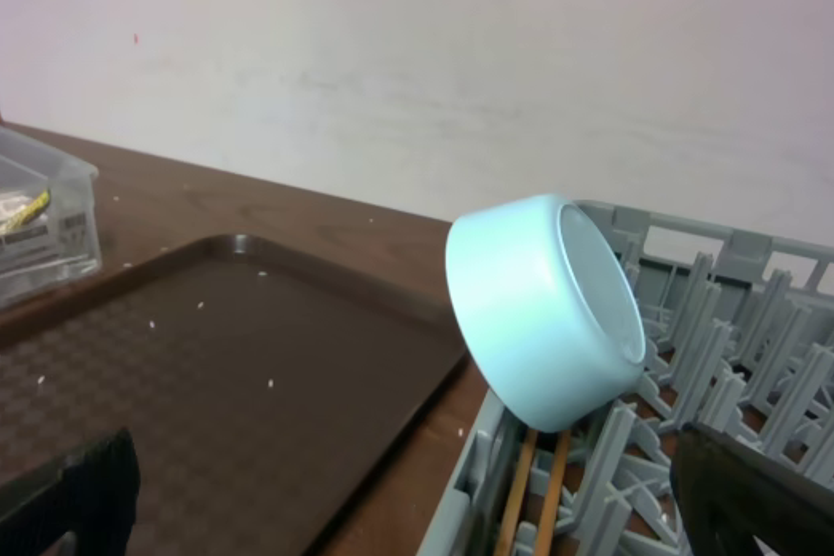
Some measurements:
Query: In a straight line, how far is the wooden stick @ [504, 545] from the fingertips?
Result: 18.4 centimetres
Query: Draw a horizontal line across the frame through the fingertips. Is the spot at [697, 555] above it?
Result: No
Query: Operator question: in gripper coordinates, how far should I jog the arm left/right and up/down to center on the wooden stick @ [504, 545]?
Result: Right 4.5 centimetres; down 14.7 centimetres
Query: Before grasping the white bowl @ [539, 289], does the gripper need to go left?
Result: No
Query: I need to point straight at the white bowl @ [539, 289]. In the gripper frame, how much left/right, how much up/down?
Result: Right 5.2 centimetres; down 2.0 centimetres
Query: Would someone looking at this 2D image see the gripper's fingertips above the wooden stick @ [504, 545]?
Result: Yes
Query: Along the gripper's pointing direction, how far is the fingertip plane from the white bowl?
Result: 11.9 centimetres
